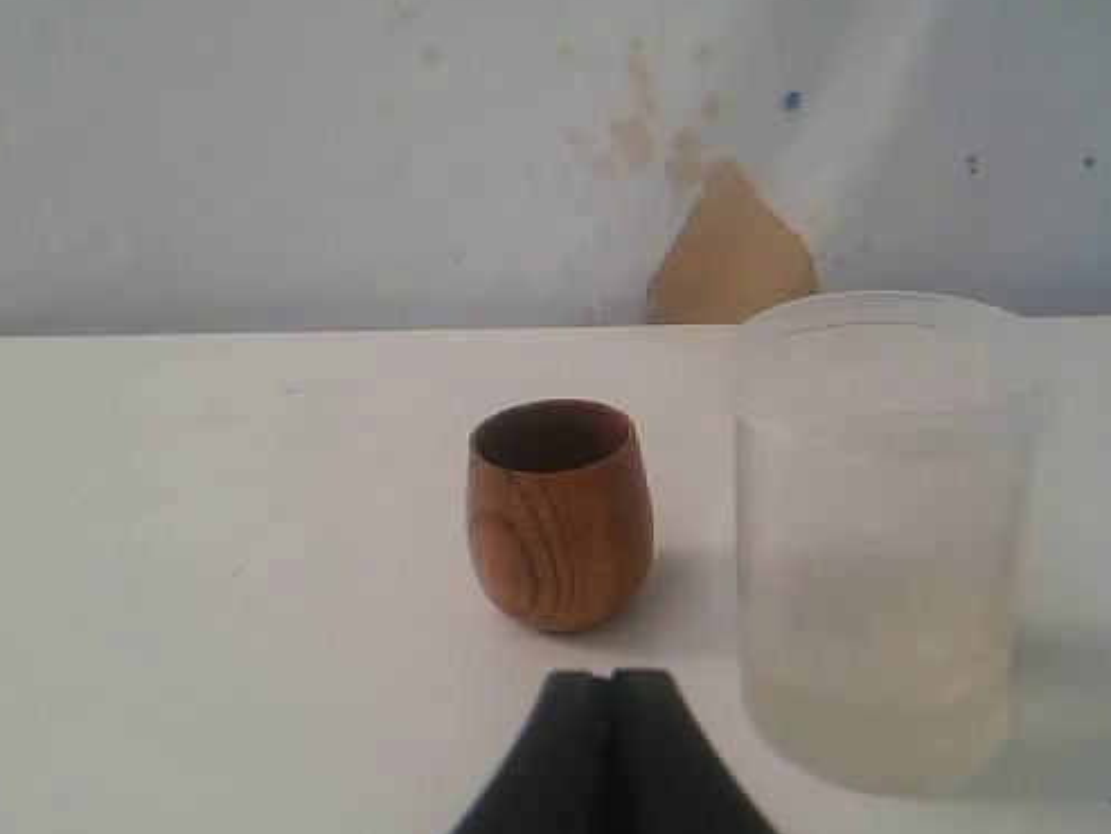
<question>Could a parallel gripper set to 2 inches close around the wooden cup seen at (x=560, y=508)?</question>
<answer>Nope</answer>
